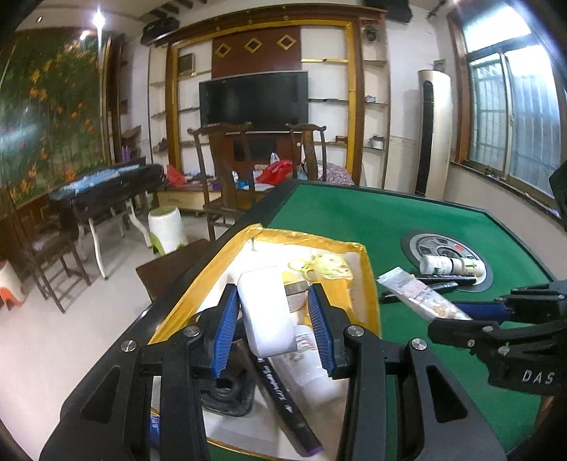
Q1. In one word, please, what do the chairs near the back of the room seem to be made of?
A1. Wood

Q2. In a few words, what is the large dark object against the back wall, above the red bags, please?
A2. A flat-screen television.

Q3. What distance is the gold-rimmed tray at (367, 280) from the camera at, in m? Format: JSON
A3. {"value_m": 0.232}

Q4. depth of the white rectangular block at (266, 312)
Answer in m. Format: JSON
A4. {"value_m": 0.108}

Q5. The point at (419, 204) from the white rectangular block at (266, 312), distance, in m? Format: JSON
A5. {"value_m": 0.662}

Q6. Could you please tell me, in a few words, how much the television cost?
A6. Can't tell from the photo.

